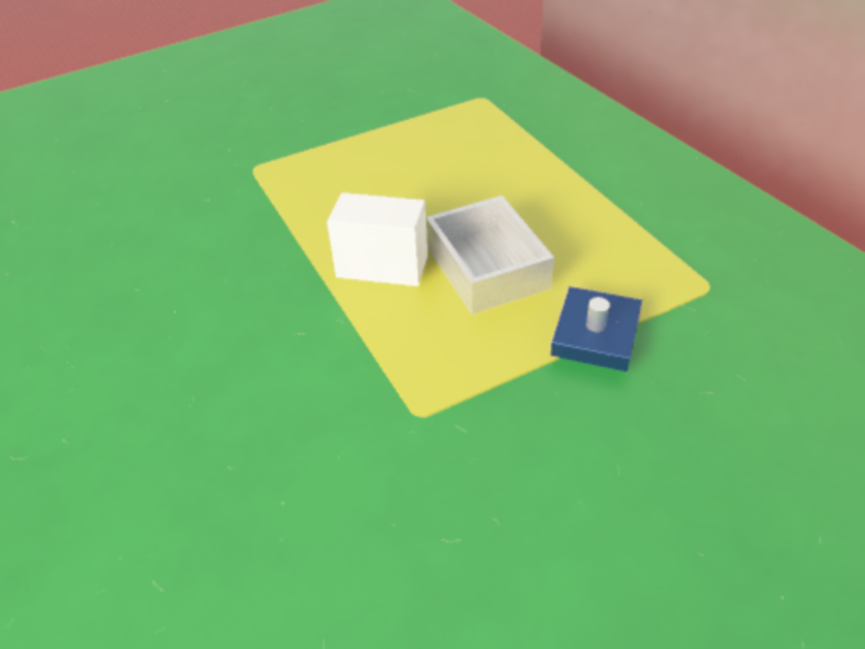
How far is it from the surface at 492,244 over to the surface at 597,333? About 5.4 inches.
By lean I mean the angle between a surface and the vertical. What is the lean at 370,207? About 90°.
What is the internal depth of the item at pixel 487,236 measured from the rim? About 1.1 inches.
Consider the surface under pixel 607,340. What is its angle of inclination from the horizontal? About 1°.
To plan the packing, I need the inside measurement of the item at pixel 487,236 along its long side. About 3.2 inches.
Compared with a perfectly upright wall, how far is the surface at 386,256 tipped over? About 0°.
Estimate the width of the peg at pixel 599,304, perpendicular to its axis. About 0.6 inches.
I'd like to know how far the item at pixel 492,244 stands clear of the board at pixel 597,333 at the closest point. About 0.7 inches.
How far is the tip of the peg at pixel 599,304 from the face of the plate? About 0.8 inches.
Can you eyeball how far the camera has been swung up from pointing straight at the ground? About 45°.
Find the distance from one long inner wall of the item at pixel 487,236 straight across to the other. About 2.4 inches.
